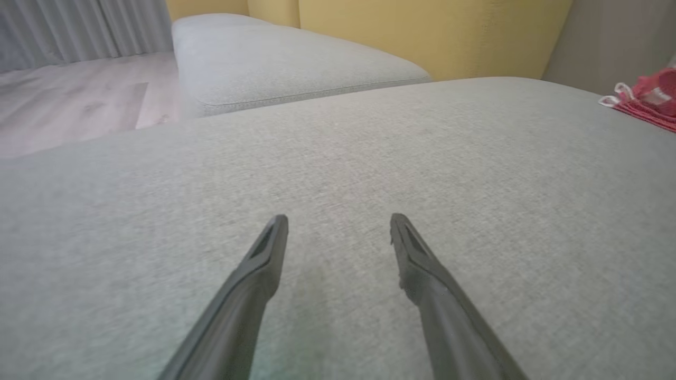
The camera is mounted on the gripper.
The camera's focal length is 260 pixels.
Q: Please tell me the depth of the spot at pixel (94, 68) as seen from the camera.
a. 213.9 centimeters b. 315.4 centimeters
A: a
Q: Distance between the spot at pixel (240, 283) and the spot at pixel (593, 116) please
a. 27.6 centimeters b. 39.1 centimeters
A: b
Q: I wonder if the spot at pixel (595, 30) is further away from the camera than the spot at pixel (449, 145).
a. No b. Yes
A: b
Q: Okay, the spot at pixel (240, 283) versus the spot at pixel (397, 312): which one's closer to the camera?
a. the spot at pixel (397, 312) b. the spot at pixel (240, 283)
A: b
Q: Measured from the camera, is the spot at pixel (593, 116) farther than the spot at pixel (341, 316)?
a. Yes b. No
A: a
